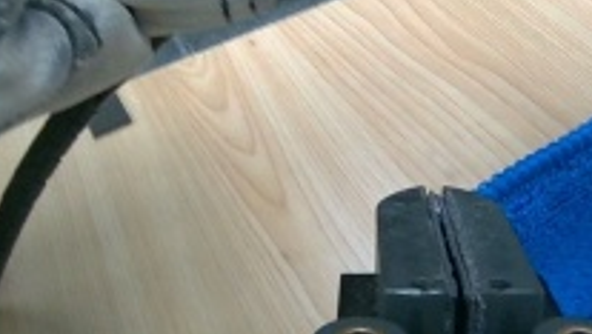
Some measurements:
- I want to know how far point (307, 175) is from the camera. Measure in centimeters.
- Roughly 28.8 cm.
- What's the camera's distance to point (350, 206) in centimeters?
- Roughly 27.0 cm.
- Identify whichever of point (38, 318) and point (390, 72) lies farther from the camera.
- Point (390, 72).
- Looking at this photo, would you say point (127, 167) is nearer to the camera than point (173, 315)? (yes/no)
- No.
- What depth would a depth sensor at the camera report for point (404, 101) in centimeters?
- Roughly 31.1 cm.
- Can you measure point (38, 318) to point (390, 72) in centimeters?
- Roughly 20.1 cm.
